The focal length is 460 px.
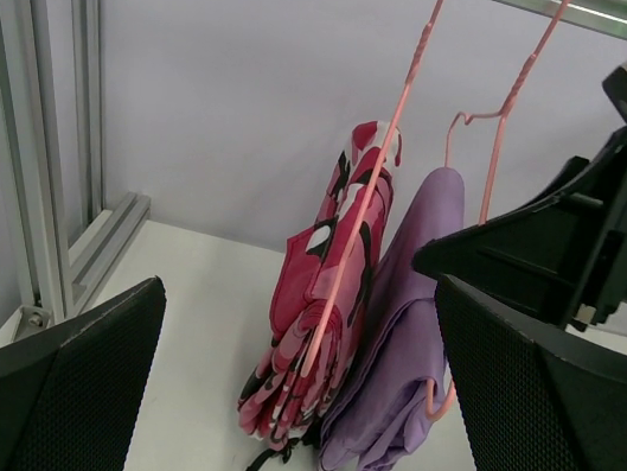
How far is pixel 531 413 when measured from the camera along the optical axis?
3.49 inches

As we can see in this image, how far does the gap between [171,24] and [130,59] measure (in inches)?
3.29

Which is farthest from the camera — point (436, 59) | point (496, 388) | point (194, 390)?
point (436, 59)

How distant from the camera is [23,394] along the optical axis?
0.245 ft

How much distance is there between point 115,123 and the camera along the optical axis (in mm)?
715

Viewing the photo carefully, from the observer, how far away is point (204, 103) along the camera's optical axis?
0.686 m

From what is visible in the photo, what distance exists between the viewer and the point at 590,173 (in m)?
0.216

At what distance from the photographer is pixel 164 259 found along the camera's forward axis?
729mm

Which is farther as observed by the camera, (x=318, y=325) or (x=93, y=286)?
(x=93, y=286)

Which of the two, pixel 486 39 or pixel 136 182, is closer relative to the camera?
pixel 486 39

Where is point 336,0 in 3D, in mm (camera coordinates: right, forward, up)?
(29, 594, 303)

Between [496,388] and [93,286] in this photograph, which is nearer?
[496,388]

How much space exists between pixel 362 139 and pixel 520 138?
1.018 ft

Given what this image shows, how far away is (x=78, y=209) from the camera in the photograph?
2.483 ft

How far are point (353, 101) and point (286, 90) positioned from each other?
0.325ft

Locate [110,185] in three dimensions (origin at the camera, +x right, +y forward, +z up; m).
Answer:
(-0.346, 0.780, 0.085)

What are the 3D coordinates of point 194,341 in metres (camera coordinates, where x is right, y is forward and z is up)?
(-0.160, 0.619, -0.142)

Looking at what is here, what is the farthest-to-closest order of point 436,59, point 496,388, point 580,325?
1. point 436,59
2. point 580,325
3. point 496,388

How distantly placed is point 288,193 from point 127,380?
0.658 m

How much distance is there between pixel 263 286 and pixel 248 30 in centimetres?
37.7

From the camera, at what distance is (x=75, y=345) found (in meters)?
0.092

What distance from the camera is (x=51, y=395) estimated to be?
83 millimetres

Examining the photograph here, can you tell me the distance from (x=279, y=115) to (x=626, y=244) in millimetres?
540
